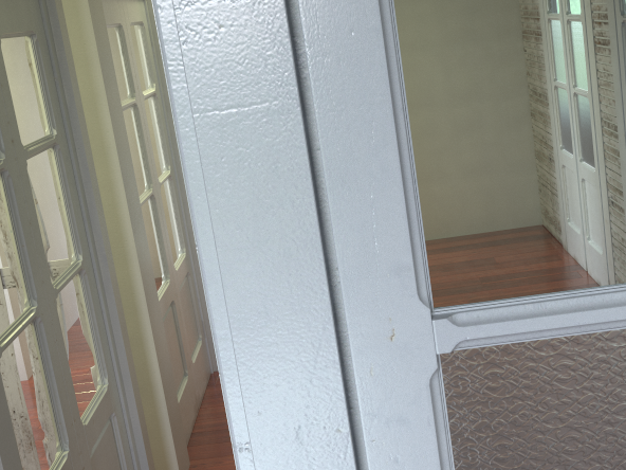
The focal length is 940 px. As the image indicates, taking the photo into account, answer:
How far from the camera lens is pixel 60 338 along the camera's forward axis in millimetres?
2860

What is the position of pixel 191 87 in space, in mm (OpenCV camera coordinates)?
(-104, -127, 797)

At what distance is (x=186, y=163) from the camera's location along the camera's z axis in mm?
827

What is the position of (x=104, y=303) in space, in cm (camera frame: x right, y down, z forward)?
(-75, 24, 333)

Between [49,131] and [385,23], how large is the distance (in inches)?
97.4

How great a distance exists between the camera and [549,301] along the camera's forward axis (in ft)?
2.82

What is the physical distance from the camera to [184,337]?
4698 millimetres

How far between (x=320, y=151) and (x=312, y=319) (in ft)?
0.49

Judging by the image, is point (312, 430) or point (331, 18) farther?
point (312, 430)

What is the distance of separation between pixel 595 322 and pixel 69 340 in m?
5.78

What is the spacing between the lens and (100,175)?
3709mm

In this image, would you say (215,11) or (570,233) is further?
(570,233)

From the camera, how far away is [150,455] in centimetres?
358

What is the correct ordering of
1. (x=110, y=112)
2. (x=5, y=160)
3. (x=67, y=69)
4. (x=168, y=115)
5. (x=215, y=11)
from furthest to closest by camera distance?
(x=168, y=115) → (x=110, y=112) → (x=67, y=69) → (x=5, y=160) → (x=215, y=11)

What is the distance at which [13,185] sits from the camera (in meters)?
2.63

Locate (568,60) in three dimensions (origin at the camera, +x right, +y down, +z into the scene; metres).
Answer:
(0.22, -0.15, 0.81)

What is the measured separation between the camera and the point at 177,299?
4643mm

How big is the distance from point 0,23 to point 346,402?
2.20 metres

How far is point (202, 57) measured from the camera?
0.79 metres

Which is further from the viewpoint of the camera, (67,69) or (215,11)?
(67,69)

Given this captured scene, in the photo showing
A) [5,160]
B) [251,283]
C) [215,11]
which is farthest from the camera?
[5,160]

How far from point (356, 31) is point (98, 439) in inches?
103

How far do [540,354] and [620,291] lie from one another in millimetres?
91
